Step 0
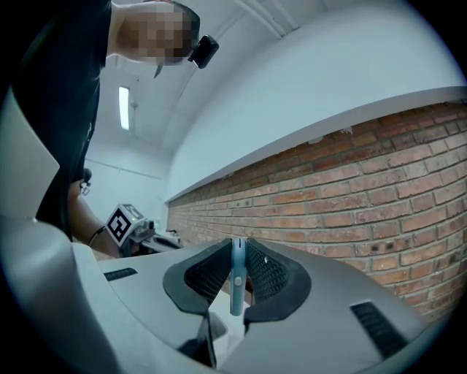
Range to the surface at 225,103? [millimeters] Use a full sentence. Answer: The surface at 225,103 has a depth from the camera of 978 mm.
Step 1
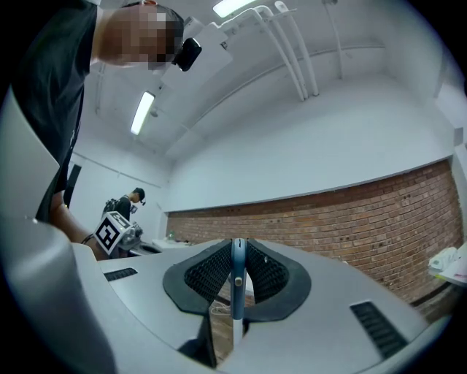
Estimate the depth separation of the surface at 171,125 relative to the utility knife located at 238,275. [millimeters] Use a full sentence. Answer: The distance from the camera to the surface at 171,125 exceeds that to the utility knife located at 238,275 by 2039 mm.
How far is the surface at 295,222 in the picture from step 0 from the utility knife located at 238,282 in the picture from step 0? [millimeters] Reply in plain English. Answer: Straight-line distance, the surface at 295,222 in the picture from step 0 to the utility knife located at 238,282 in the picture from step 0: 428 mm.
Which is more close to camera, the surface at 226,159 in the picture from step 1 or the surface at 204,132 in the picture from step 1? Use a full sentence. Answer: Comparing the surface at 226,159 in the picture from step 1 and the surface at 204,132 in the picture from step 1, the smaller distance from the camera belongs to the surface at 226,159 in the picture from step 1.
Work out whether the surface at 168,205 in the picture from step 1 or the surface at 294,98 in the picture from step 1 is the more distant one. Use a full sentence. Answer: Depth comparison of the surface at 168,205 in the picture from step 1 and the surface at 294,98 in the picture from step 1: the farther is the surface at 168,205 in the picture from step 1.
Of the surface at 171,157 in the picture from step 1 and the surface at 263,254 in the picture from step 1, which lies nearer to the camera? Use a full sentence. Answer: Comparing the surface at 171,157 in the picture from step 1 with the surface at 263,254 in the picture from step 1, the nearer to the camera is the surface at 263,254 in the picture from step 1.
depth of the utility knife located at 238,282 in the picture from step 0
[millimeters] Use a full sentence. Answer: Along the camera's viewing axis, the utility knife located at 238,282 in the picture from step 0 is 95 mm out.
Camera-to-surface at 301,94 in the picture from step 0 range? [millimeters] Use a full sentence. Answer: In camera coordinates, the surface at 301,94 in the picture from step 0 has a depth of 379 mm.
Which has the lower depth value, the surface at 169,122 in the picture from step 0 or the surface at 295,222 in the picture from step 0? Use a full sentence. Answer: Measured from the camera, the closer of the surface at 169,122 in the picture from step 0 and the surface at 295,222 in the picture from step 0 is the surface at 295,222 in the picture from step 0.
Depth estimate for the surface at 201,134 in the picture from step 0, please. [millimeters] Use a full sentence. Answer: The surface at 201,134 in the picture from step 0 has a depth from the camera of 1300 mm.
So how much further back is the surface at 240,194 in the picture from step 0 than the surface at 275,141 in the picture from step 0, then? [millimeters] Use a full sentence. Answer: With the surface at 275,141 in the picture from step 0 set to zero depth, the surface at 240,194 in the picture from step 0 sits at 278 mm.
